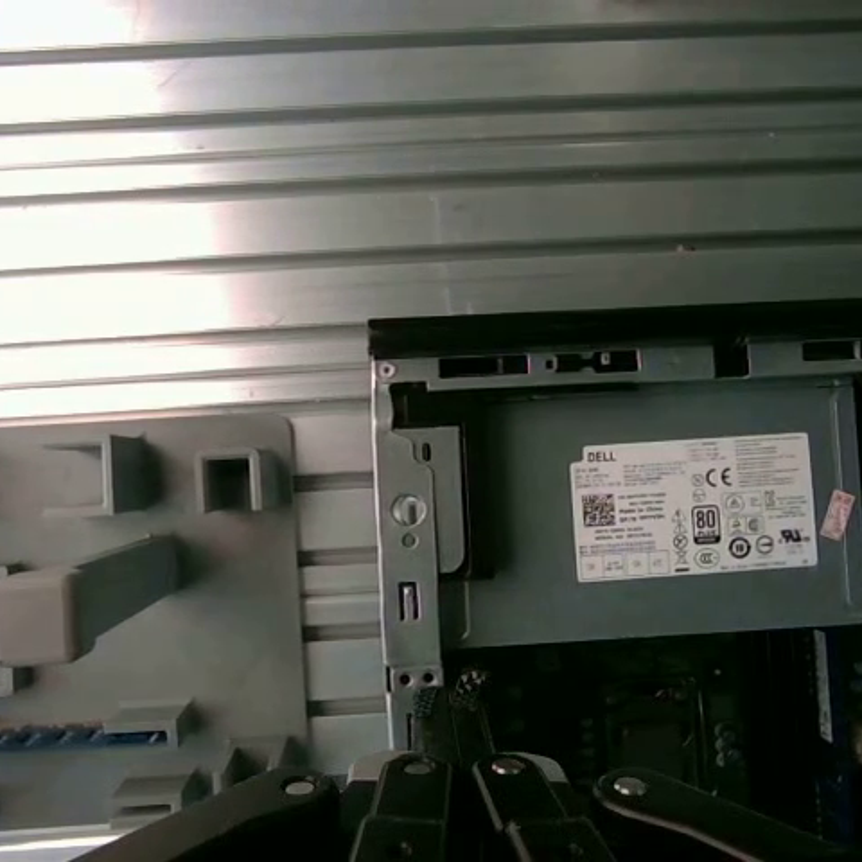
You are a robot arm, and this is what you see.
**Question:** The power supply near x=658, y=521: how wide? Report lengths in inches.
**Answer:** 3.0 in

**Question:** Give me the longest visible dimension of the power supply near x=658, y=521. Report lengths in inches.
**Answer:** 4.5 in

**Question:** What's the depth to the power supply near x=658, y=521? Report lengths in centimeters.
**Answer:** 22.3 cm

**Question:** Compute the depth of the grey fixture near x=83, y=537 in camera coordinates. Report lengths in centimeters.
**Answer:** 37.0 cm

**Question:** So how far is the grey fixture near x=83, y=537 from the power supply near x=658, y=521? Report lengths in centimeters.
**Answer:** 28.9 cm

